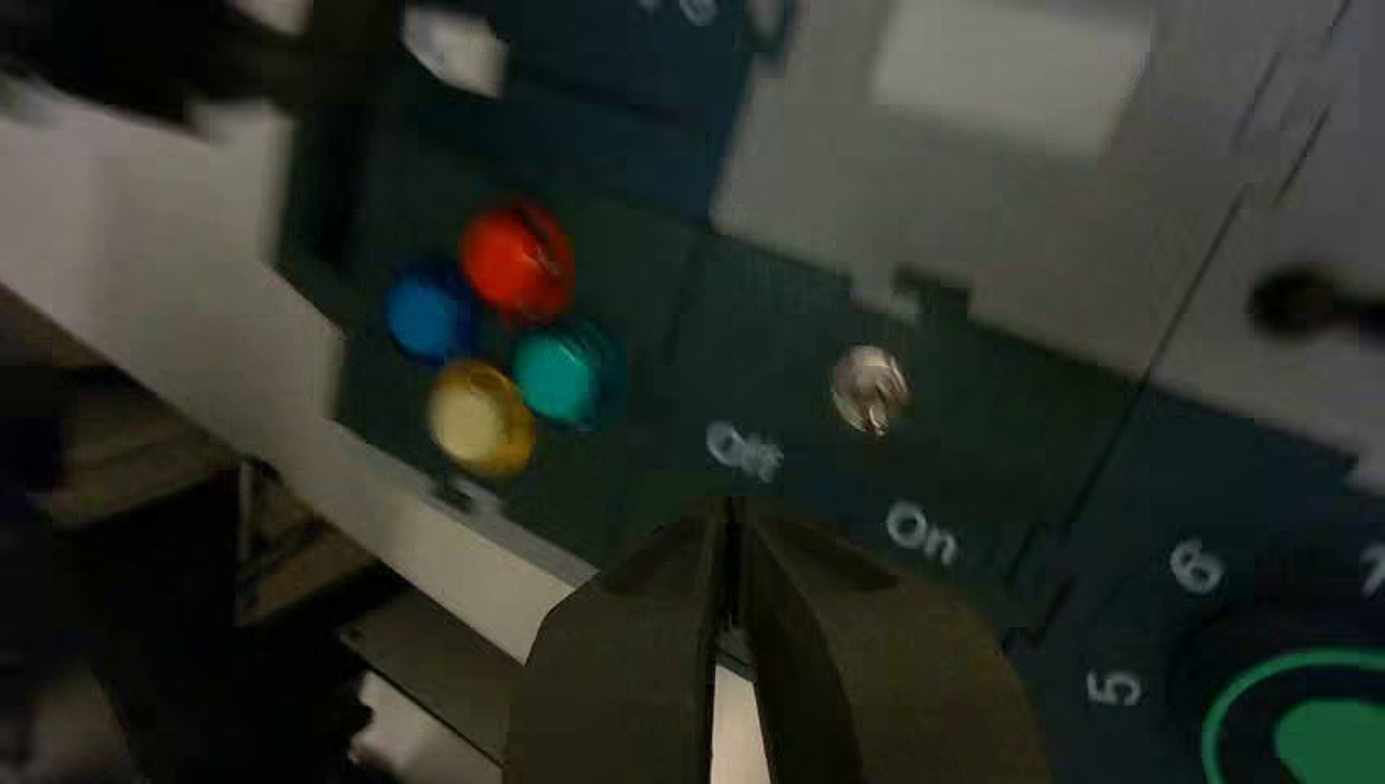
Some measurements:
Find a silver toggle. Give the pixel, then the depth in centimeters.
[866, 389], 16 centimetres
